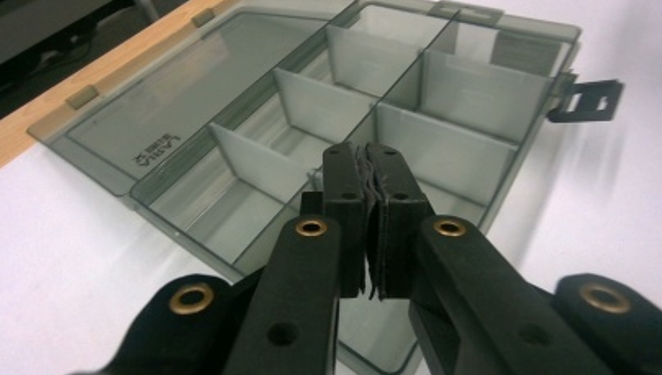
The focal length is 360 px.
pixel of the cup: No cup in this image
the dividers located at (444, 146) distance to camera (centimeters): 15.8
